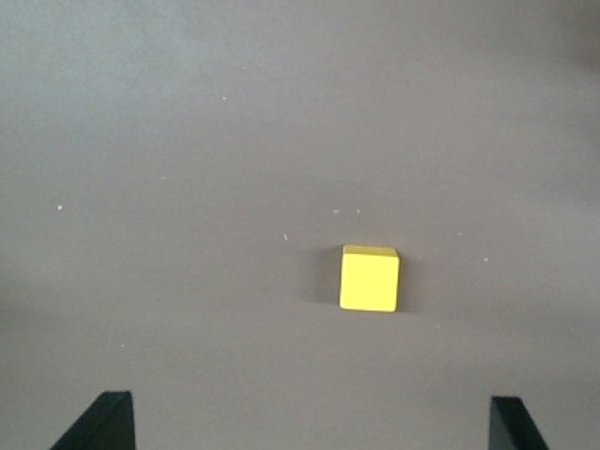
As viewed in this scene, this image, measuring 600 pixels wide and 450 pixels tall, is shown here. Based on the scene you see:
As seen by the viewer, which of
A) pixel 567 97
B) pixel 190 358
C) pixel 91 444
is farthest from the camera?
pixel 190 358

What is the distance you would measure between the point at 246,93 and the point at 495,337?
33.7 cm

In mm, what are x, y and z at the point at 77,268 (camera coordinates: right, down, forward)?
(-216, 42, 618)

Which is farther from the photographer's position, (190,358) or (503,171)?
(190,358)

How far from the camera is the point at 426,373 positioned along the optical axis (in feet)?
1.95

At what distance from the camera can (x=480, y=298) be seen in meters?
0.58

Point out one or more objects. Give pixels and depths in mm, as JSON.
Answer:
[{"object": "yellow block", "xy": [368, 278], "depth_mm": 535}]

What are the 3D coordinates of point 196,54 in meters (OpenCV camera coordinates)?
(-0.097, -0.162, 0.577)

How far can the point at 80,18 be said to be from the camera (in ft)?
1.92

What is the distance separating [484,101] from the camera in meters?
0.55

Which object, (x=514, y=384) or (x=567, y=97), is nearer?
(x=567, y=97)

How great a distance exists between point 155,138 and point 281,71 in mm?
137

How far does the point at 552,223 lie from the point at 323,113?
243mm

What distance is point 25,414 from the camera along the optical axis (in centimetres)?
64.4

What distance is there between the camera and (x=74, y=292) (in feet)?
2.04

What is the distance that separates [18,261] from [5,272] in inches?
0.67

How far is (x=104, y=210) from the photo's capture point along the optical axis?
607mm

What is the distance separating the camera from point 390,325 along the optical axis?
0.59m
